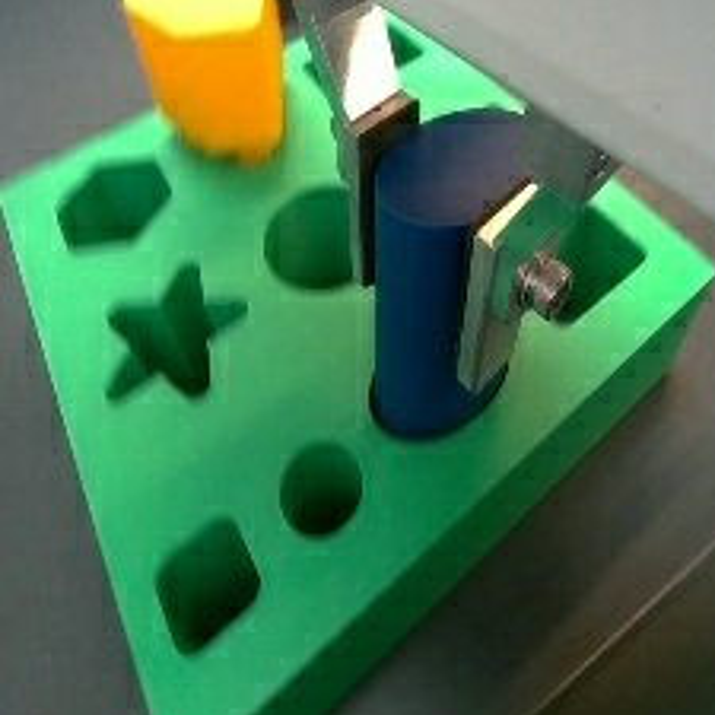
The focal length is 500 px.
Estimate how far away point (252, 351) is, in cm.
18.9
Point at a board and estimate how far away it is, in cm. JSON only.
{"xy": [605, 367], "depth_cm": 18.0}
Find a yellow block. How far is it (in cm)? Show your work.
Pixel: (208, 74)
Opposite edges: (150, 81), (284, 81)
Size in pixels = 284 − 150 = 134 px
Actual size ≈ 5.9 cm
Distance = focal length × actual size / size in pixels = 500 × 5.9 / 134 = 22.0 cm
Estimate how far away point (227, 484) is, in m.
0.16
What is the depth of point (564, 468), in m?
0.21
